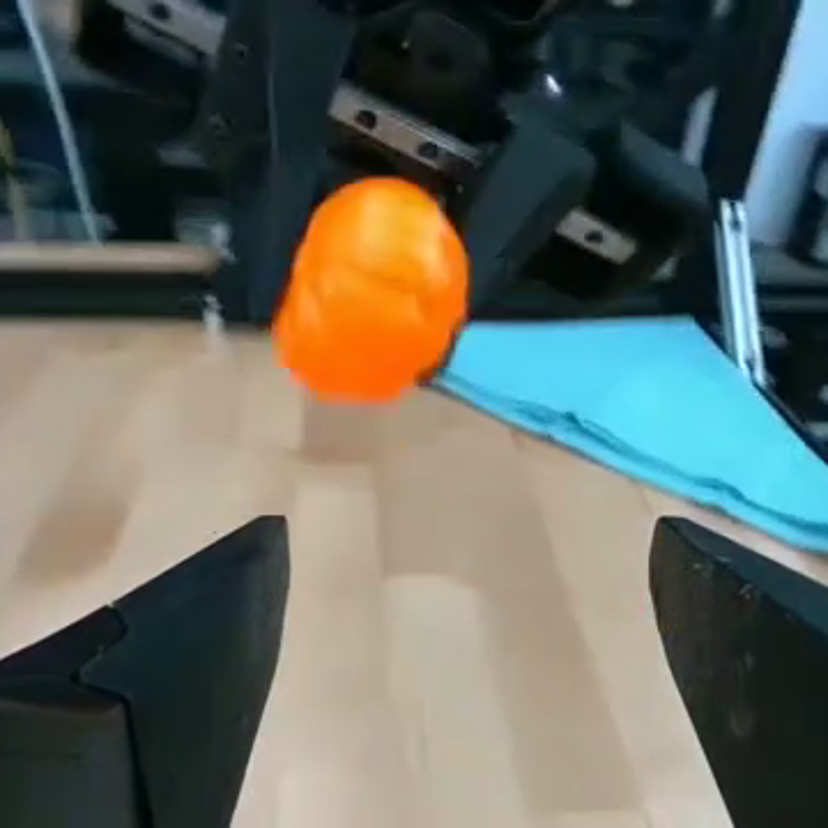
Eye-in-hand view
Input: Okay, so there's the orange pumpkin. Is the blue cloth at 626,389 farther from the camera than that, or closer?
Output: farther
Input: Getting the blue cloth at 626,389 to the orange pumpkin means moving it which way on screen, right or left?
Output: left
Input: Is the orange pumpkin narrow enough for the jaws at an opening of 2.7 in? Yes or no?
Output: yes
